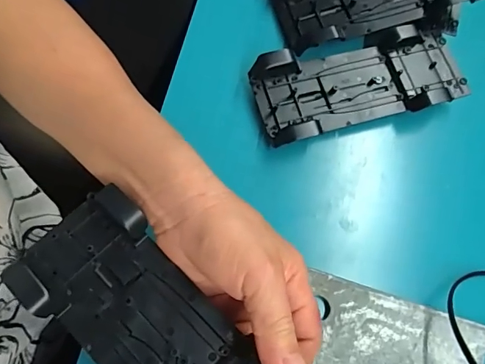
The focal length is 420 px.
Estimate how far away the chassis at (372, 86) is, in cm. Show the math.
Endpoints: (256, 106), (450, 55)
Real size ≈ 17.8 cm
Size in pixels = √((450 − 256)² + (106 − 55)²) = 201 px
Distance = focal length × real size ÷ size in pixels = 420 × 17.8 ÷ 201 = 37.2 cm
